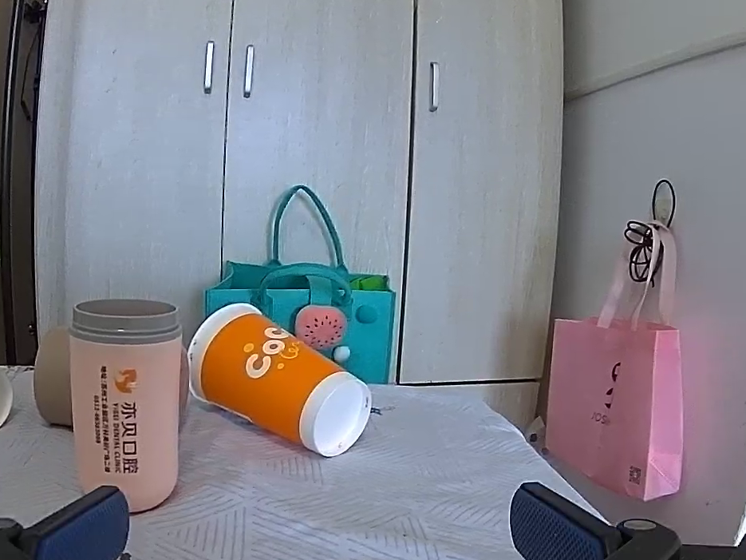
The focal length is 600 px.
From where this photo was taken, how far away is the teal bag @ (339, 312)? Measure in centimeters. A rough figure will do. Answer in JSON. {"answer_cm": 90}
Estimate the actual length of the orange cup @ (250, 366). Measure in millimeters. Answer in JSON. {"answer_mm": 151}
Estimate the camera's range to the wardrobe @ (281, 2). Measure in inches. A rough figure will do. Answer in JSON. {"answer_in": 38}
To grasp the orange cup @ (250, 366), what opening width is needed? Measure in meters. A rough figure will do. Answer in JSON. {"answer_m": 0.07}
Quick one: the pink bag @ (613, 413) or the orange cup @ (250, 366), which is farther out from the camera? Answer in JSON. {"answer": "pink bag"}
